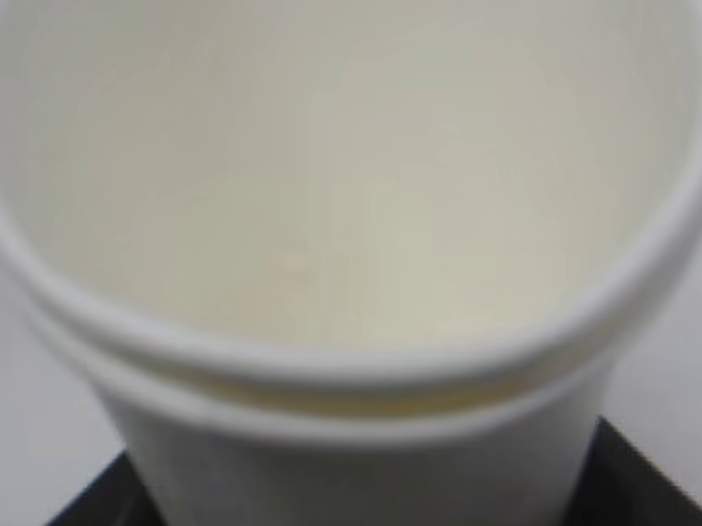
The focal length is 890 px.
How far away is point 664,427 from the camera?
0.618 ft

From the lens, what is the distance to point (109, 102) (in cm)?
9.3

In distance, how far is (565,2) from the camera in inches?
3.54

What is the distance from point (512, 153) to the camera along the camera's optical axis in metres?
0.105

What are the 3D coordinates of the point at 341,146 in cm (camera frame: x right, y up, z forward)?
(-0.1, 1.5, 11.4)

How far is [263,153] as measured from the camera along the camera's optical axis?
0.111 metres

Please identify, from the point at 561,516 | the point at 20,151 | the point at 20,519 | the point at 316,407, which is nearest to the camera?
the point at 316,407

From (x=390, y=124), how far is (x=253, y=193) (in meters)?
0.020

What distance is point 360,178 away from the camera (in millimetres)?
117

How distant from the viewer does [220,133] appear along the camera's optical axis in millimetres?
106

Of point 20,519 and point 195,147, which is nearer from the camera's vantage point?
point 195,147

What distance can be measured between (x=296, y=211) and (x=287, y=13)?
1.11 inches

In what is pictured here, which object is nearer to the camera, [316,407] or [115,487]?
[316,407]

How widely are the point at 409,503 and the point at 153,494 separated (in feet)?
0.112

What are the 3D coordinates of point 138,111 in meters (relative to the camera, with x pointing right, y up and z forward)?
(-0.023, 0.016, 0.097)

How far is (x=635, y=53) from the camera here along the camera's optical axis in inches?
3.29

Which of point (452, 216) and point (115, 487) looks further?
point (452, 216)

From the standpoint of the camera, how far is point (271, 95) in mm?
106

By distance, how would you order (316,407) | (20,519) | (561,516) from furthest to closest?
1. (20,519)
2. (561,516)
3. (316,407)

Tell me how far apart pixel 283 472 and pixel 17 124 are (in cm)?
4.1

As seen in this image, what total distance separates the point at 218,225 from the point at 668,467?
0.115m

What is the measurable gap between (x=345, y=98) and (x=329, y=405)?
5.6cm

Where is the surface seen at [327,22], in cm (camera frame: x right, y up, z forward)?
(-0.3, 2.7, 10.2)
